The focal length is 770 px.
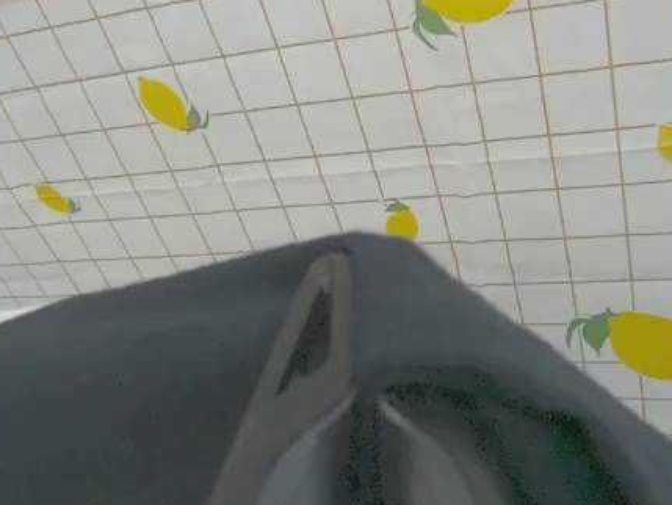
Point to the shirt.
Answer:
(38,444)

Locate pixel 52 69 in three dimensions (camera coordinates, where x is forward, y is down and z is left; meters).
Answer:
(0.678, -0.162, 0.252)

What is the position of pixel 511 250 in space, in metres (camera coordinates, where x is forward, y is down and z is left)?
(0.662, -0.002, -0.150)

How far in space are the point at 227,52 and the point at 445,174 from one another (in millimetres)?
203

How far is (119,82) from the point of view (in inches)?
26.24

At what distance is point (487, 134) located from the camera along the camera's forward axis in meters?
0.596

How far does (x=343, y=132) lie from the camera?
0.634m

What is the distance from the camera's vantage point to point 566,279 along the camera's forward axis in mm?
665

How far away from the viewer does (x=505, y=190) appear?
2.050 ft

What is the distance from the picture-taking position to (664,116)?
546 mm

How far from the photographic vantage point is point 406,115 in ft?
1.990

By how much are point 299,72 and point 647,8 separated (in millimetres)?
259

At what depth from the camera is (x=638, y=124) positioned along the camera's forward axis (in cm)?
55.5
